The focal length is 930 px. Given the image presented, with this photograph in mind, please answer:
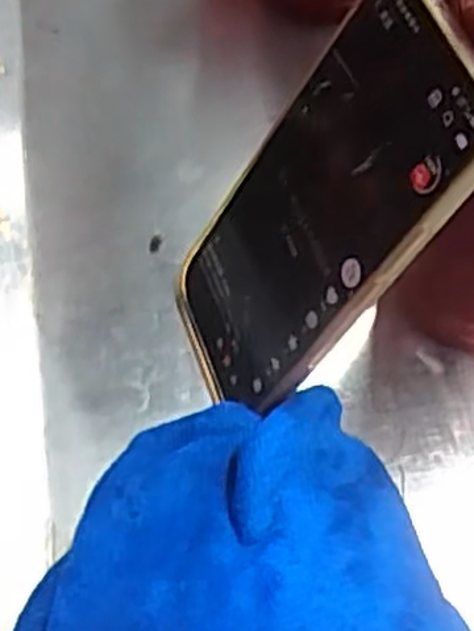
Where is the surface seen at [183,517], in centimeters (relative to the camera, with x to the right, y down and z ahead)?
(-1.7, 6.5, 30.4)

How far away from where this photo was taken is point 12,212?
407mm

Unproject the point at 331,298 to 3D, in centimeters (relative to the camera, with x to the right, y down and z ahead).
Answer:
(3.1, -0.6, 30.2)

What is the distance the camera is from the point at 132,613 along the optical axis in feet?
0.913

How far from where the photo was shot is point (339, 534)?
0.979 ft

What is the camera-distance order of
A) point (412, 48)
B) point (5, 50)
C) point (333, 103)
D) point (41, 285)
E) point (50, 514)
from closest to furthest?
1. point (412, 48)
2. point (333, 103)
3. point (50, 514)
4. point (41, 285)
5. point (5, 50)

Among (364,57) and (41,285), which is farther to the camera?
(41,285)

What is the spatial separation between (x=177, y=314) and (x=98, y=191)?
0.250 feet

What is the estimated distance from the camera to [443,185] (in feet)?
0.848

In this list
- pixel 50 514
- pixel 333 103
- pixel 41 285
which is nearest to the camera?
pixel 333 103

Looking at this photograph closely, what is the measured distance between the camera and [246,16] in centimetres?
48.2

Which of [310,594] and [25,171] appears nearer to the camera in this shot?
[310,594]

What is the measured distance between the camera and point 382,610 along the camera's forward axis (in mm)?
279

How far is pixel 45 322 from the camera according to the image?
0.378 metres

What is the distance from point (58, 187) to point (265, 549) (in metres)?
0.205

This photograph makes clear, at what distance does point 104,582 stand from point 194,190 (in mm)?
189

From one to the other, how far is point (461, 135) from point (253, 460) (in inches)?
5.01

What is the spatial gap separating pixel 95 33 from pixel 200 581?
30.2 cm

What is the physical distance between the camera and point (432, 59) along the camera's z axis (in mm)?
264

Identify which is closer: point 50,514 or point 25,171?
point 50,514

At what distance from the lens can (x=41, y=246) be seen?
400 millimetres

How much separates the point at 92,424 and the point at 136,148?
143 millimetres

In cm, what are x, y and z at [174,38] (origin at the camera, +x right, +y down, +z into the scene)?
(-3.1, -14.0, 47.3)
